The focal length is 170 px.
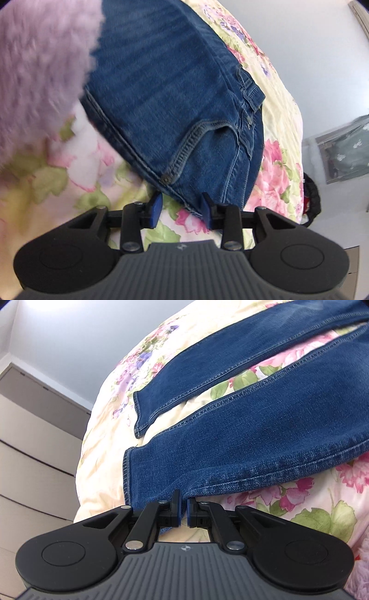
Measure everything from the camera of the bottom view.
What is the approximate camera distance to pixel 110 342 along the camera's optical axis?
1614 mm

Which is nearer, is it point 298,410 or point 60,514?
point 298,410

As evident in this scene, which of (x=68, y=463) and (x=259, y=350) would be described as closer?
(x=259, y=350)

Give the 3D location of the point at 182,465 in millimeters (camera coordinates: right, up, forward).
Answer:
(-5, -14, 222)

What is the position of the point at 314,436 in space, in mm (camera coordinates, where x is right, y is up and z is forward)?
(132, 19, 143)

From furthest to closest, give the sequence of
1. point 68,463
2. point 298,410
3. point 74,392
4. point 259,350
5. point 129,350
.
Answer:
point 74,392 → point 129,350 → point 68,463 → point 259,350 → point 298,410

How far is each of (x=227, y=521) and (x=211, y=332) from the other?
0.441 meters

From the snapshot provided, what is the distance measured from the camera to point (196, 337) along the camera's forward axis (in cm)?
38.4

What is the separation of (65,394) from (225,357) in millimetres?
2690

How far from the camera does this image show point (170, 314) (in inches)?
54.71

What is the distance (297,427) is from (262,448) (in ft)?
0.154

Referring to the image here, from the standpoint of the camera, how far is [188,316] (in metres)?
0.540

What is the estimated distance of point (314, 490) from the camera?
12.5 cm

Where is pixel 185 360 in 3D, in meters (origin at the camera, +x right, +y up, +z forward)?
(-0.002, 0.213, 0.353)

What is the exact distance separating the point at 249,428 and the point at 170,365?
0.281 meters

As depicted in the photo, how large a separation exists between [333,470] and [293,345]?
215 mm

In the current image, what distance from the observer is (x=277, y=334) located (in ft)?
0.757

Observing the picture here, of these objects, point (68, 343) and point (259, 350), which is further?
point (68, 343)

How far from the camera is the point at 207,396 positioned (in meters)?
0.266

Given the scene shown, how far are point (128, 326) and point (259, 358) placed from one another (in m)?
1.933

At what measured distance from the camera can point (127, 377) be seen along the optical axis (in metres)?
0.559

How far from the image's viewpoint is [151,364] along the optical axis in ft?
1.600

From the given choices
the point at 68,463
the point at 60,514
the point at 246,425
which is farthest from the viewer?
the point at 68,463
